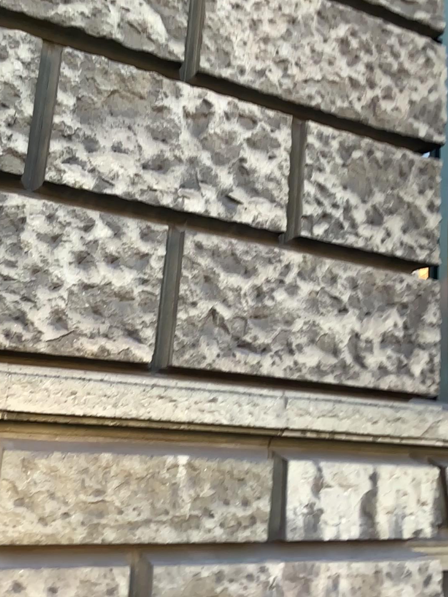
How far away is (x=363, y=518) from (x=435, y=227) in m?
1.17

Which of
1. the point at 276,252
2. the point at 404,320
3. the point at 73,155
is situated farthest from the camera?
the point at 404,320

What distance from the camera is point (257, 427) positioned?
2161 mm

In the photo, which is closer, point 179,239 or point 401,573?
point 179,239

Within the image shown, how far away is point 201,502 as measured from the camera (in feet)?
6.75

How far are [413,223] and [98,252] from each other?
4.16 feet

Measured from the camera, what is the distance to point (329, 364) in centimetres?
232

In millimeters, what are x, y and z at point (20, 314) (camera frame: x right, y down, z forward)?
(-571, 44, 1890)

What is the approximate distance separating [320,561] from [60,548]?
848 millimetres

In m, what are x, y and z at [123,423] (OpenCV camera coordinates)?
(-0.30, 0.38, 2.03)

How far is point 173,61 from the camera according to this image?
2.21 meters

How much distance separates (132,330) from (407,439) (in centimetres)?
112

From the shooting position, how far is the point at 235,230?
2256 millimetres

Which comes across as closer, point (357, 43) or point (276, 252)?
point (276, 252)

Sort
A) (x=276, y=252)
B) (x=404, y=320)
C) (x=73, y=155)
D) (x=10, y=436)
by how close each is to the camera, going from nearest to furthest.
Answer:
1. (x=10, y=436)
2. (x=73, y=155)
3. (x=276, y=252)
4. (x=404, y=320)

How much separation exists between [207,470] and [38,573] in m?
0.55

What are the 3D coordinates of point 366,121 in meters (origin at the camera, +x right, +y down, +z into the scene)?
(0.56, -0.69, 2.54)

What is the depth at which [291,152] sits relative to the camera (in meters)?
2.37

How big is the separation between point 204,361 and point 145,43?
3.50 feet

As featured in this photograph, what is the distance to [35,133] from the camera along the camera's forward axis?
1984mm

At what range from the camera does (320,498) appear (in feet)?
7.31

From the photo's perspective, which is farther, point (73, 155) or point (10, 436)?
point (73, 155)

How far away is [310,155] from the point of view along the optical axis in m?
2.40
